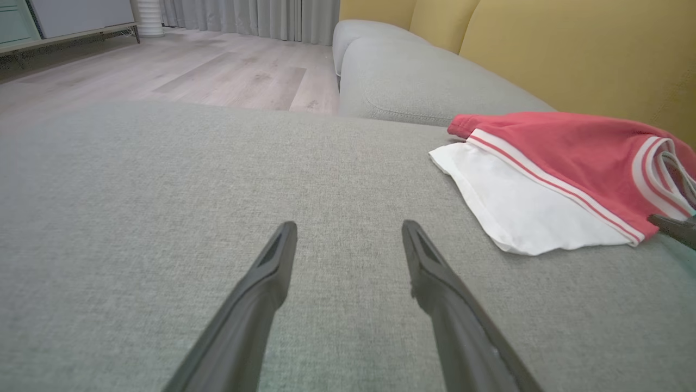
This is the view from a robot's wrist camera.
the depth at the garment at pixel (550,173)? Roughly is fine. 10 inches
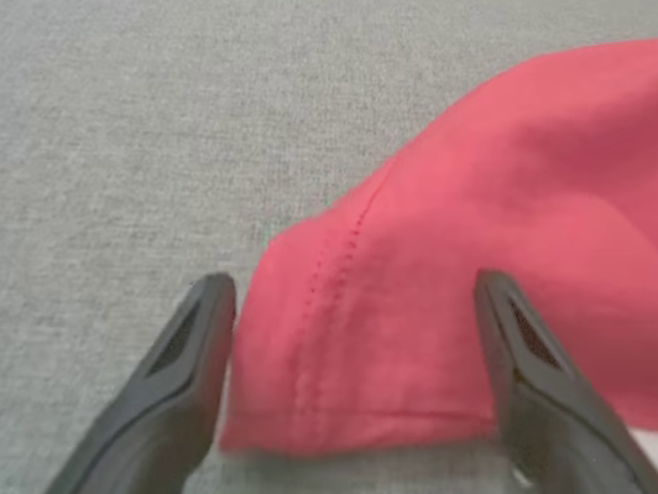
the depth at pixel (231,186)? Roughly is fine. 6 inches
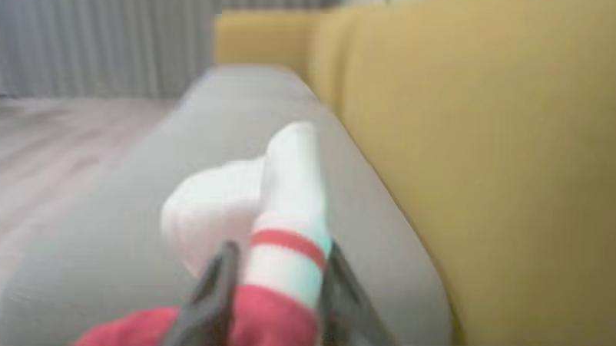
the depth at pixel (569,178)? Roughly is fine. 14 inches
